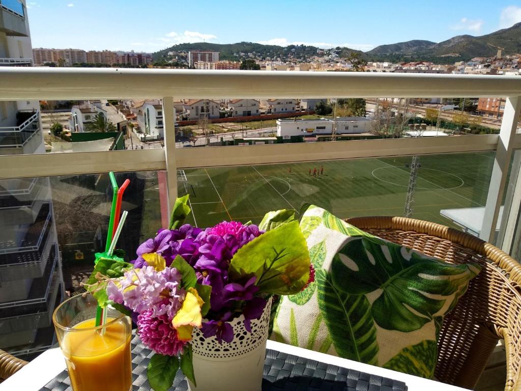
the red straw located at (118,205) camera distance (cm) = 82.0
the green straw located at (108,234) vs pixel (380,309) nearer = green straw located at (108,234)
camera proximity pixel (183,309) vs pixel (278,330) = pixel (183,309)
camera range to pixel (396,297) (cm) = 117.2
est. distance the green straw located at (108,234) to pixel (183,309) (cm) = 17.4
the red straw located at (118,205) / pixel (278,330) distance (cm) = 53.0
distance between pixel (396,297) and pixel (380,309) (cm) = 4.0
